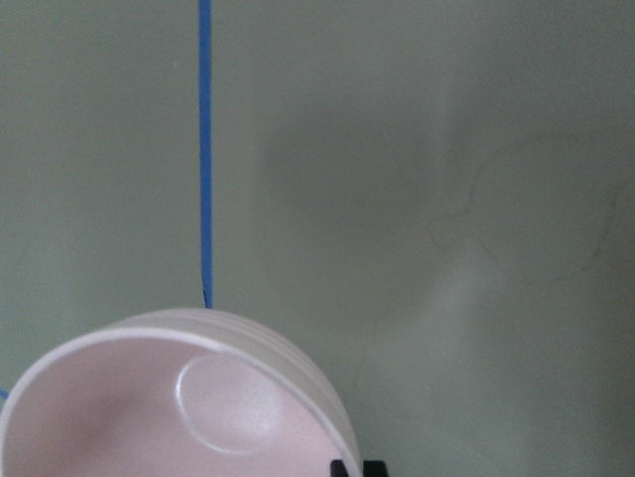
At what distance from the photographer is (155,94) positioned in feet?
1.047

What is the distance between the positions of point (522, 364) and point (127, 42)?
0.325m

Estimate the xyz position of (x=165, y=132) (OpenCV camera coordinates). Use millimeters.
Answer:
(-107, -73, 322)

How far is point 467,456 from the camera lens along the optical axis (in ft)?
0.860

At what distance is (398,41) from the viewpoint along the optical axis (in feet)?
0.770

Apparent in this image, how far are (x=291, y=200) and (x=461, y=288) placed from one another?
0.113m

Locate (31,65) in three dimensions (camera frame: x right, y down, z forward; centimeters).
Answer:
(-23.7, -14.2, 37.7)

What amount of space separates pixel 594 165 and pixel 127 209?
0.310 meters

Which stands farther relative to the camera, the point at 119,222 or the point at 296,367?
the point at 119,222

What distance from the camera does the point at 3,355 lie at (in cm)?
48.4

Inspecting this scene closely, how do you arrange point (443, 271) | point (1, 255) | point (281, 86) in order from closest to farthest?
1. point (443, 271)
2. point (281, 86)
3. point (1, 255)

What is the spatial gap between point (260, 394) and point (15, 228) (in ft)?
1.198

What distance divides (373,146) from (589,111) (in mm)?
103

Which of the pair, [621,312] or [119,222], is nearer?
[621,312]

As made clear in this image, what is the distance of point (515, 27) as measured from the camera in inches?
8.22

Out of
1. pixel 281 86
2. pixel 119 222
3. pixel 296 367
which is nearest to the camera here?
pixel 296 367

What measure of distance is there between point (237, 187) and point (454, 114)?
14.4cm

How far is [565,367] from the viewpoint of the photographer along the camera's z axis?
0.749 feet

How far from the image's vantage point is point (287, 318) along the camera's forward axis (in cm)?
30.3

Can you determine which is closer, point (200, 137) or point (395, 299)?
point (395, 299)

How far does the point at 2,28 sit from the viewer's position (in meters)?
0.386

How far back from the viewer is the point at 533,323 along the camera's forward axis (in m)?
0.232

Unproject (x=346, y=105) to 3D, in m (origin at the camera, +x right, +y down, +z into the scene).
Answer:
(0.016, -0.073, 0.255)
